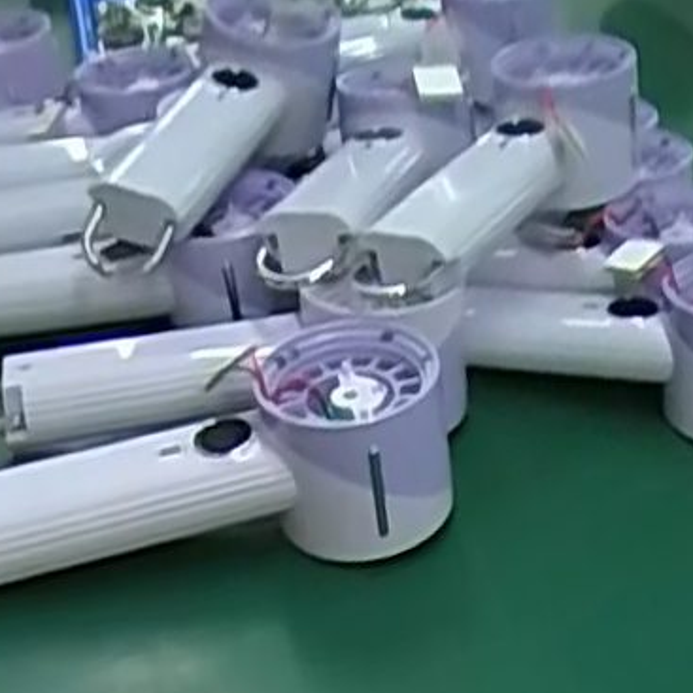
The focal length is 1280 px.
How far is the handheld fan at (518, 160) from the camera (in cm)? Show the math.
Edge pixels: (352, 248), (637, 89)
True span ~ 12.8 cm
Span in pixels = sqrt((637 - 352)**2 + (248 - 89)**2) = 326 px
Depth = focal length * true span / span in pixels = 1280 * 12.8 / 326 = 50.3 cm
